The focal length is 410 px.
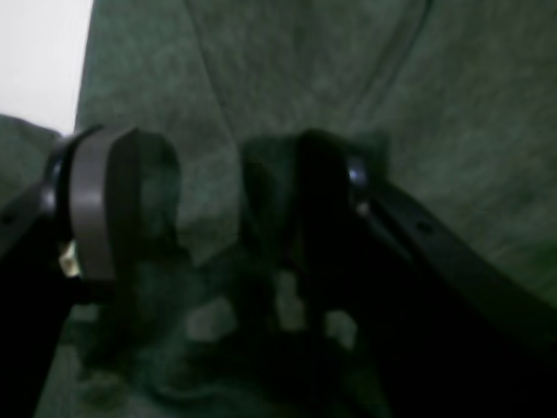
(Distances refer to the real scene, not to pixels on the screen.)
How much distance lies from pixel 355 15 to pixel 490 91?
39 millimetres

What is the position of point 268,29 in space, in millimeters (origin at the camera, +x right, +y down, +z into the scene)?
(-3, -49, 111)

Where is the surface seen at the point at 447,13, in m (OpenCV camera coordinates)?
(0.041, -0.049, 0.107)

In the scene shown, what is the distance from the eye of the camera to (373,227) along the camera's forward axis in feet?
0.279

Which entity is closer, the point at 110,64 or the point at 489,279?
the point at 489,279

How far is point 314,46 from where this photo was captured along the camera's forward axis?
0.111 meters

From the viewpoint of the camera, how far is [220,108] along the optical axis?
0.117 metres

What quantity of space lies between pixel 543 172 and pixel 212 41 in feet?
0.303

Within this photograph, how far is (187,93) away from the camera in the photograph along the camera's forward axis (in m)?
0.117

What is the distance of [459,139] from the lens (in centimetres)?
11.4

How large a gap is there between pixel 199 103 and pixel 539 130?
88mm

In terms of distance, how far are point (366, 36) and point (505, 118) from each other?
4.1cm

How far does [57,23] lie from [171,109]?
0.186ft

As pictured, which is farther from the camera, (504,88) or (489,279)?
(504,88)

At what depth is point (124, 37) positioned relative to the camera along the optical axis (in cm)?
11.4

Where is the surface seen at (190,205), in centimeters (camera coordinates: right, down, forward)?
(-2.7, -0.1, 12.0)

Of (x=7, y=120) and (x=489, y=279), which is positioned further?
(x=7, y=120)

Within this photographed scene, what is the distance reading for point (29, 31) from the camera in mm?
131

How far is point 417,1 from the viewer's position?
10.7 centimetres

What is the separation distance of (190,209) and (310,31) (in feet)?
0.194

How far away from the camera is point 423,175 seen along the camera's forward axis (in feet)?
0.378
